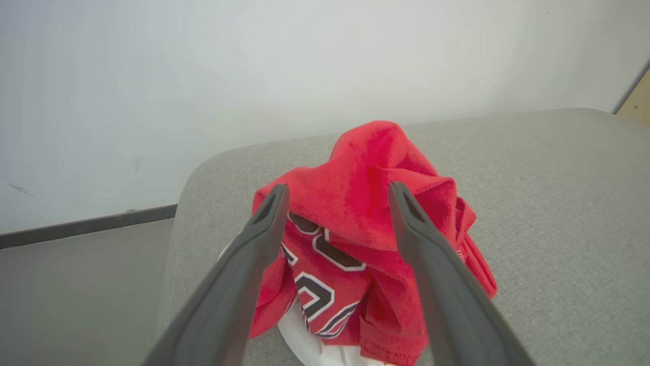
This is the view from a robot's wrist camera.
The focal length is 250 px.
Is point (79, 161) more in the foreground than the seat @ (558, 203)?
no
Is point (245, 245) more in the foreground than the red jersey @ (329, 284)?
yes
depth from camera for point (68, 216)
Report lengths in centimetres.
~65.3 centimetres
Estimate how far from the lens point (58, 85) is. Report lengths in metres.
~0.468 metres
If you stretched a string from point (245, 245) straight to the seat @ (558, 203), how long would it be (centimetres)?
~42.3 centimetres
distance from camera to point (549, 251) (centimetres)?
~27.5 centimetres
